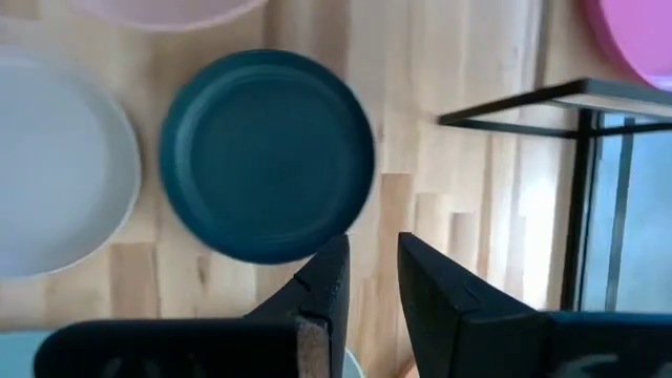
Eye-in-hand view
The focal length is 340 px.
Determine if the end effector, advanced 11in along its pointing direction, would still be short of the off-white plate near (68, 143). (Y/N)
N
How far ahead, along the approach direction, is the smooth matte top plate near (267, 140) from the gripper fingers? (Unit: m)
0.235m
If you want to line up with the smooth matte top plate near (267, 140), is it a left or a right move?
left
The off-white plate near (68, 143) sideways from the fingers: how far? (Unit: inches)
left by 9.8in
